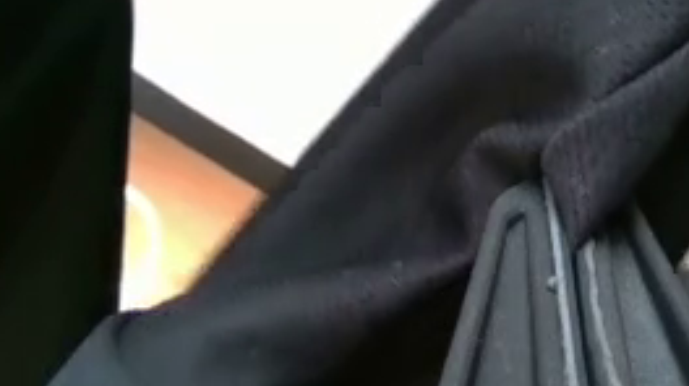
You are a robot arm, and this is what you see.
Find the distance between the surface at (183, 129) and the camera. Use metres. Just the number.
2.05

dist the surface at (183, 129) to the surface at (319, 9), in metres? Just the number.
0.48

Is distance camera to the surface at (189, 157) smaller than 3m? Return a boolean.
true

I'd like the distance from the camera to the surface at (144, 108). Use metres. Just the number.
2.04

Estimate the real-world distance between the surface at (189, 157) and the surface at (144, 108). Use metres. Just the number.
0.15

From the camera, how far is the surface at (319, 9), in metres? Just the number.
1.76

